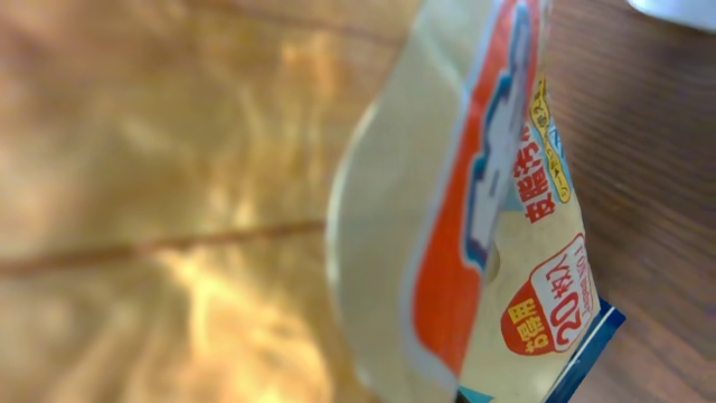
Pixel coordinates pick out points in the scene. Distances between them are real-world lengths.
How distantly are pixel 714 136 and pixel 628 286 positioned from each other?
3.67 inches

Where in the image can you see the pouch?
(481, 224)

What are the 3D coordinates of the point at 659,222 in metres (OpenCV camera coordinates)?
(0.163, 0.012, 0.193)

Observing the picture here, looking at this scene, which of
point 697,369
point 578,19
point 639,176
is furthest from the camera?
point 578,19

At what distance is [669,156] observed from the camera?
0.651 ft

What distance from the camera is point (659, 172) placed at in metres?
0.20

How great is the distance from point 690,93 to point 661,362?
0.482ft

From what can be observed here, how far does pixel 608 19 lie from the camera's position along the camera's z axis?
22.9cm

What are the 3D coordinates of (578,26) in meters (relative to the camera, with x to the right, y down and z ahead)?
(0.147, -0.114, 0.236)

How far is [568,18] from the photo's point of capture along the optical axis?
240mm

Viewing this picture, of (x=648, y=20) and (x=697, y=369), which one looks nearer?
(x=697, y=369)

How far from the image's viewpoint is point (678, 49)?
21.0cm

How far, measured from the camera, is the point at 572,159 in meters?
0.22

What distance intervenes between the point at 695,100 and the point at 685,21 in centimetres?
4.8

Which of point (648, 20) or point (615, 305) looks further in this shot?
point (648, 20)

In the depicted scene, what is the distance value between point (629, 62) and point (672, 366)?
0.561 feet

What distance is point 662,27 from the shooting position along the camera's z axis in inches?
8.51

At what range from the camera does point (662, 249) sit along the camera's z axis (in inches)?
7.46
